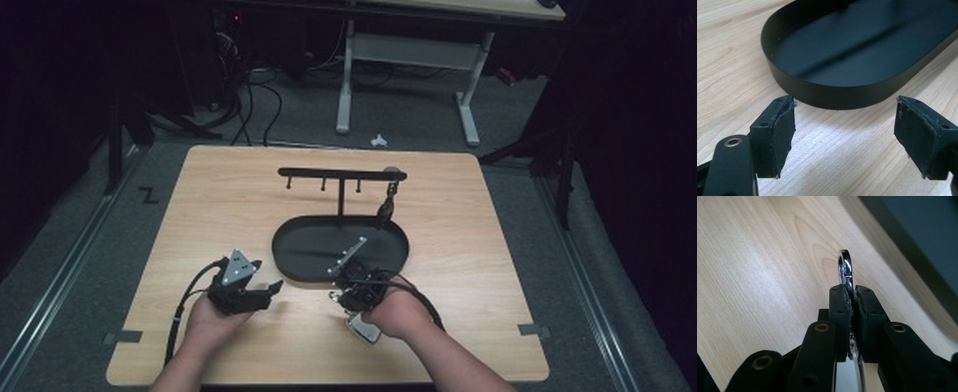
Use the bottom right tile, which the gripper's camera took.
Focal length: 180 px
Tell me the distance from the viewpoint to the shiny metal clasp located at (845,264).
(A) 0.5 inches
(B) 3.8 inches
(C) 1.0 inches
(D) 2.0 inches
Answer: B
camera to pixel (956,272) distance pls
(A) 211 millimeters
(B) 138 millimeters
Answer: B
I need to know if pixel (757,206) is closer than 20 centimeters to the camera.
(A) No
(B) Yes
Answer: B
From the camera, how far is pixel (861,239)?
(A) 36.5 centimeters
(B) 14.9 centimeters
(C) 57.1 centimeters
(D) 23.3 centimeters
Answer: B
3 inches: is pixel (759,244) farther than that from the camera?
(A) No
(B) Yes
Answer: B
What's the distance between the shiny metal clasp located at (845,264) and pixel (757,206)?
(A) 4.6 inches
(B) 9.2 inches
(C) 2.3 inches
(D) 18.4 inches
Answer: A
